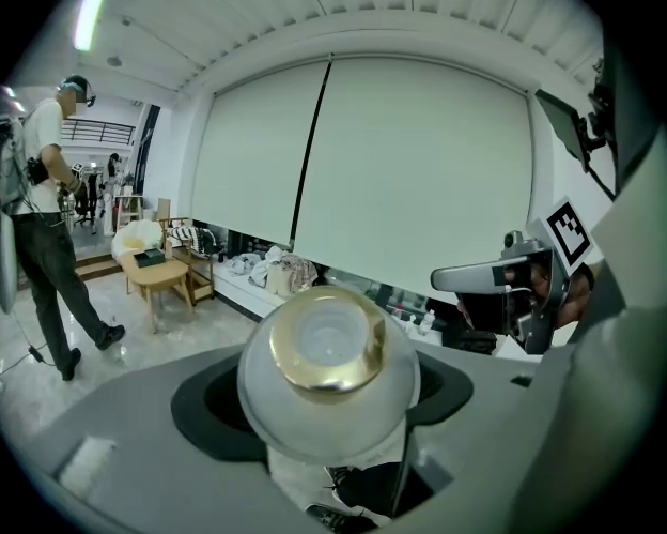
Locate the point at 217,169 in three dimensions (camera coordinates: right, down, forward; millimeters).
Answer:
(-1375, -1157, 1490)

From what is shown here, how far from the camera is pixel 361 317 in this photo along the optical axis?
7.8cm

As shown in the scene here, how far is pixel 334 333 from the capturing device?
75 mm

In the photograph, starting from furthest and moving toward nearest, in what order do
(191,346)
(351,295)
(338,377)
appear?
1. (191,346)
2. (351,295)
3. (338,377)

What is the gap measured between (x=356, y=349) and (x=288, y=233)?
1383 mm

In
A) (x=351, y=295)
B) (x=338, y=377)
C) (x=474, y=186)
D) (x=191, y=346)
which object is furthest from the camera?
(x=191, y=346)

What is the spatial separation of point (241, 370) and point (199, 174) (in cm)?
267.0

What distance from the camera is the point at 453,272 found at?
0.469 feet

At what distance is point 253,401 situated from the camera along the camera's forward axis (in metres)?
0.06

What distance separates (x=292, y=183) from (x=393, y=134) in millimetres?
882

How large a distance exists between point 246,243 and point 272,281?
3.244ft

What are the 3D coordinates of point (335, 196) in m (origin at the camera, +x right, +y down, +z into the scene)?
(0.013, -0.538, 1.168)

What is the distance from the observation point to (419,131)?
86.9 centimetres

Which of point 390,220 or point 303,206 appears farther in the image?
point 303,206

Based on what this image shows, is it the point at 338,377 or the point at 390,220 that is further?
the point at 390,220

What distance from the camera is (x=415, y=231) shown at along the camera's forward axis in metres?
1.04

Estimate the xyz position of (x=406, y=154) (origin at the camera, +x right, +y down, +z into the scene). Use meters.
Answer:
(0.518, -0.787, 0.943)

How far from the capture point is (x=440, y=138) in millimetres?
835

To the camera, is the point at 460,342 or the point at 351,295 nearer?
the point at 351,295

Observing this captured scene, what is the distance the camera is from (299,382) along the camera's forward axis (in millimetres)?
62

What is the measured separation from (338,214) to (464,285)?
44.79 inches

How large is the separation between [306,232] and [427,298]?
48.23 inches

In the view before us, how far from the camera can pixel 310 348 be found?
7.1cm
